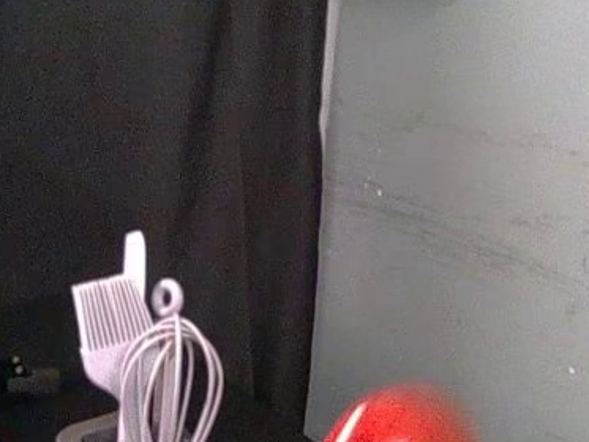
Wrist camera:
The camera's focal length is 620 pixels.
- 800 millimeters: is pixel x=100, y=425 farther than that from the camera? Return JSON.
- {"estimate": false}
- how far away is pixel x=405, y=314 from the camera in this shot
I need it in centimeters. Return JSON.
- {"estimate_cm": 88.3}
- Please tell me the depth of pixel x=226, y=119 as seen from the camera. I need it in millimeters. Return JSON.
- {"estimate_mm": 904}
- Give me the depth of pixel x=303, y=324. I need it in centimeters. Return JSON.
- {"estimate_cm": 100.5}
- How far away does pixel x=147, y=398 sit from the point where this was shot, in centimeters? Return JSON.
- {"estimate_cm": 26.6}
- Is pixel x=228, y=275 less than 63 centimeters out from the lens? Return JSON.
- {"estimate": false}
